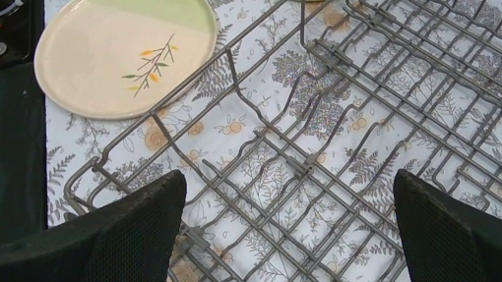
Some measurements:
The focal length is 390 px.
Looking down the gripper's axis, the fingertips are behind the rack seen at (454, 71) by two hundred thirty-nine millimetres.
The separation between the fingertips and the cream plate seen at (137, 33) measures three hundred eighty-three millimetres.
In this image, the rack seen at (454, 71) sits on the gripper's right.
